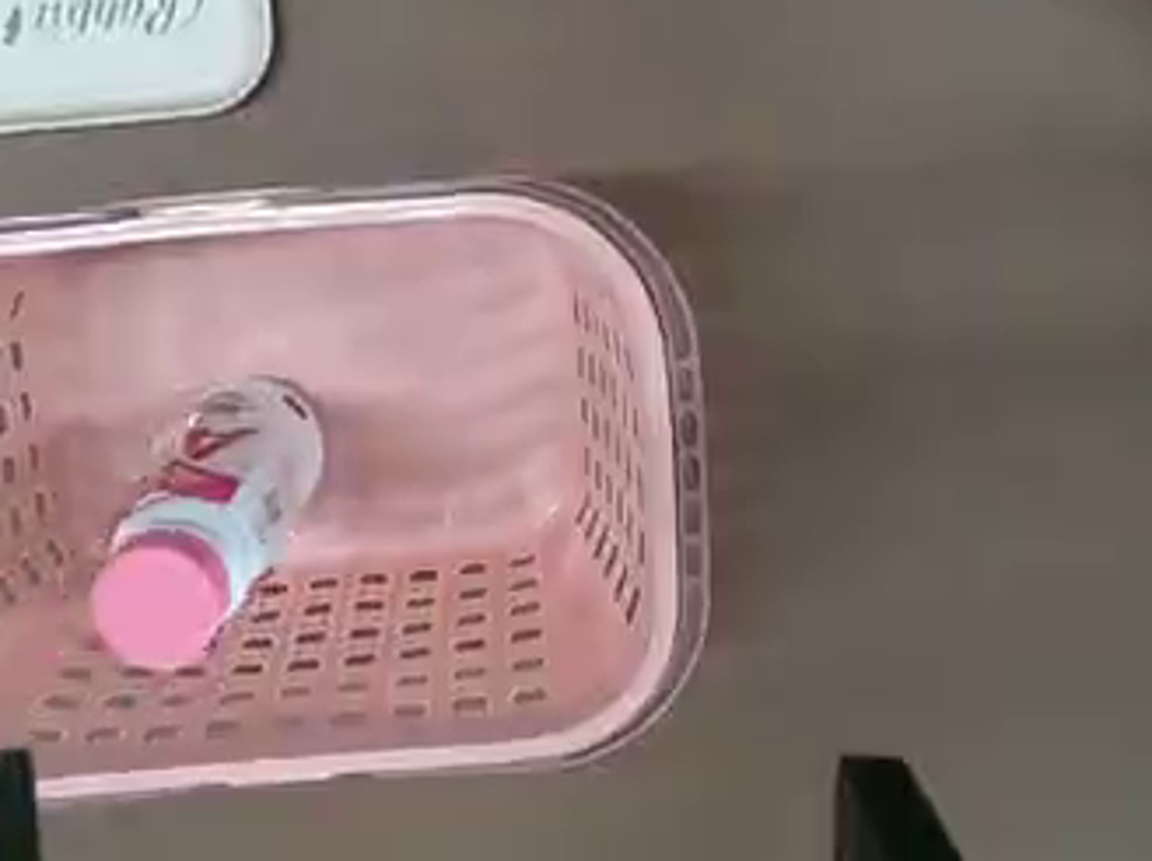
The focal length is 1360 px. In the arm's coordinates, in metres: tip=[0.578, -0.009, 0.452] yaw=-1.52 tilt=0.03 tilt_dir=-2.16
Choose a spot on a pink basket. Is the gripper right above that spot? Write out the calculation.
Pink basket: pixel (484, 603)
Where the gripper would land: (490, 302)
Gap right in the image ≈ -0.002 m
Gap up in the image ≈ -0.119 m
Image right, in the arm's axes = (cos(yaw), sin(yaw)) = (cos(-1.52), sin(-1.52)) = (0.051, -0.999)
Image up, in the arm's axes = (-sin(yaw), cos(yaw)) = (0.999, 0.051)
Move = gap right × image right + gap up × image up = -0.002 × (0.051, -0.999) + (-0.119) × (0.999, 0.051) = (-0.119, -0.004) m
Target = tip + move = (0.578, -0.009) + (-0.119, -0.004) = (0.459, -0.013) m
Distance to move = √((-0.119)² + (-0.004)²) = 0.119 m
Lined up (within 0.02 m)? 0.119 ≥ 0.02, so no
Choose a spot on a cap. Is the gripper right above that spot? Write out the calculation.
Cap: pixel (166, 586)
Where the gripper would land: (490, 302)
Gap right in the image ≈ -0.096 m
Gap up in the image ≈ -0.062 m
Image right, in the arm's axes = (cos(yaw), sin(yaw)) = (cos(-1.52), sin(-1.52)) = (0.051, -0.999)
Image up, in the arm's axes = (-sin(yaw), cos(yaw)) = (0.999, 0.051)
Move = gap right × image right + gap up × image up = -0.096 × (0.051, -0.999) + (-0.062) × (0.999, 0.051) = (-0.067, 0.093) m
Target = tip + move = (0.578, -0.009) + (-0.067, 0.093) = (0.511, 0.084) m
Distance to move = √((-0.067)² + 0.093²) = 0.115 m
Lined up (within 0.02 m)? 0.115 ≥ 0.02, so no
